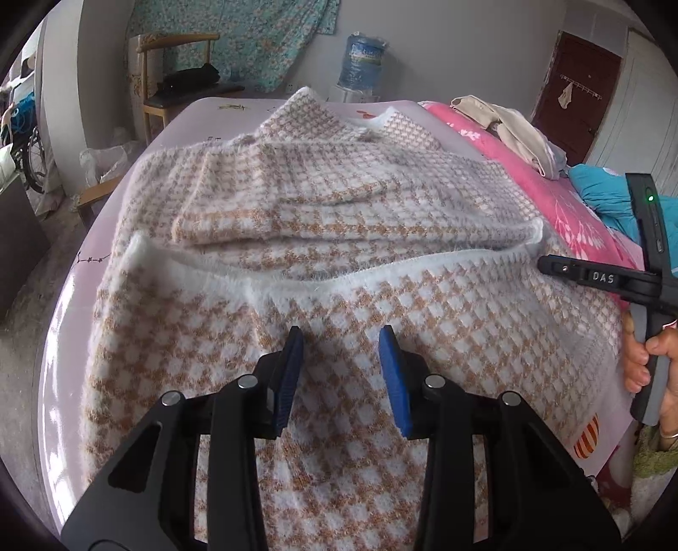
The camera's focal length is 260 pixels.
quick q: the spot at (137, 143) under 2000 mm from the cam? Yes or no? Yes.
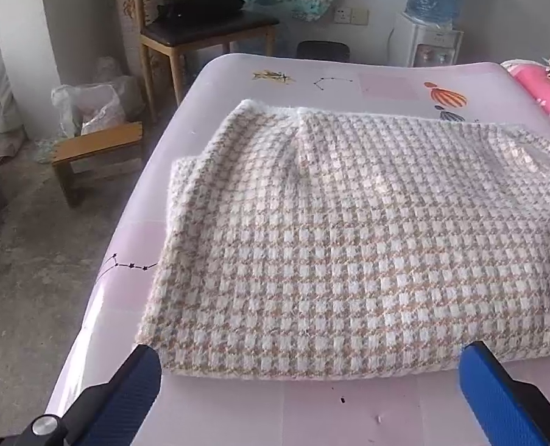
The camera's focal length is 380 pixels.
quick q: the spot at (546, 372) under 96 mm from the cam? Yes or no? No.
